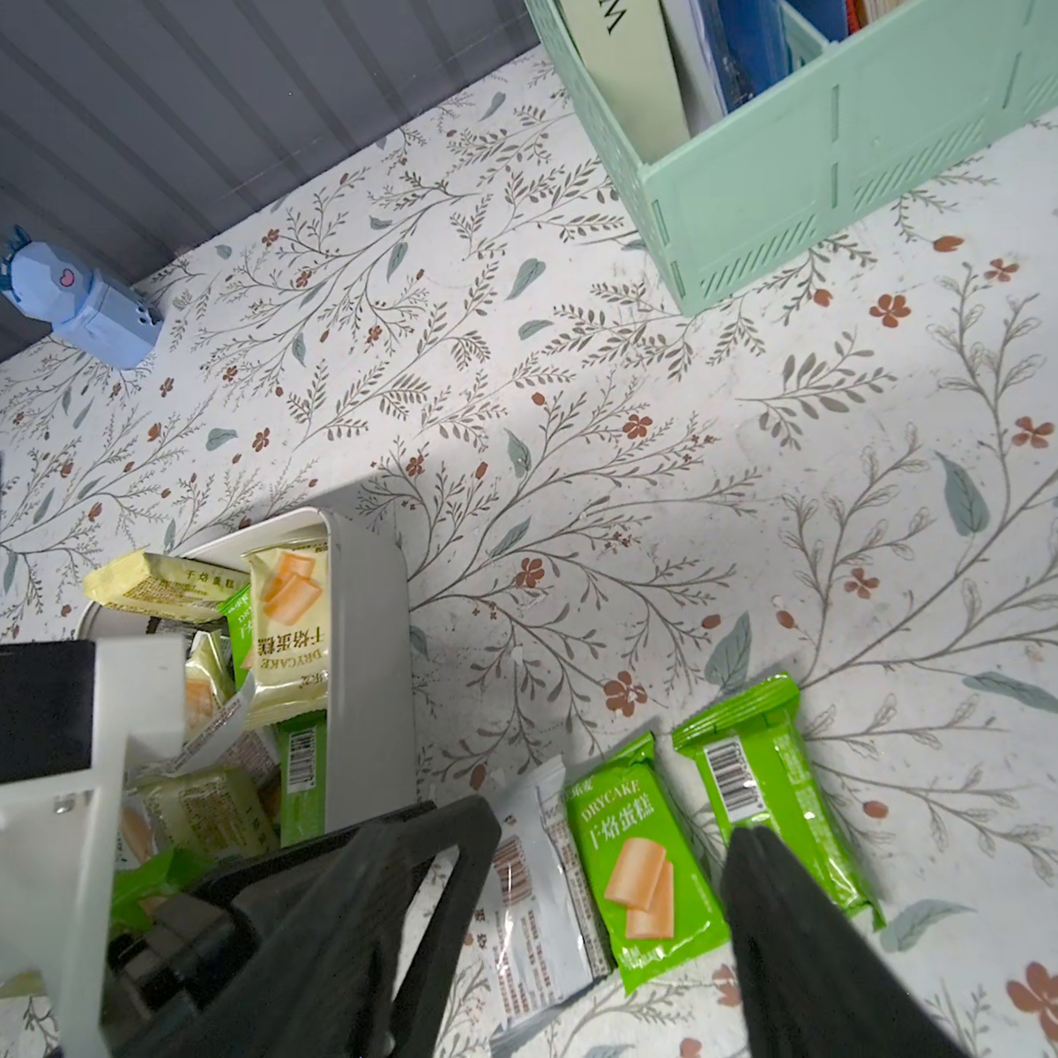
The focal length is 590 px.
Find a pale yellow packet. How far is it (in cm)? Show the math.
Pixel: (288, 567)
Edges: (253, 633), (330, 633)
Apparent size = 330 - 253 = 77 px
Actual size: about 3.6 cm
Depth = focal length * actual size / apparent size = 590 * 3.6 / 77 = 27.6 cm
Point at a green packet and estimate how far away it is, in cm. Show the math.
Pixel: (659, 905)
Edges: (590, 882), (689, 843)
Apparent size = sqrt((689 - 590)^2 + (882 - 843)^2) = 106 px
Actual size: about 4.3 cm
Depth = focal length * actual size / apparent size = 590 * 4.3 / 106 = 23.9 cm
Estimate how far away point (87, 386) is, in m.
0.560
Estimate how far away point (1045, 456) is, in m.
0.239
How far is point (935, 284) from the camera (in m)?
0.281
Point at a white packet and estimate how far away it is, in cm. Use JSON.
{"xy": [535, 923], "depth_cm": 25.1}
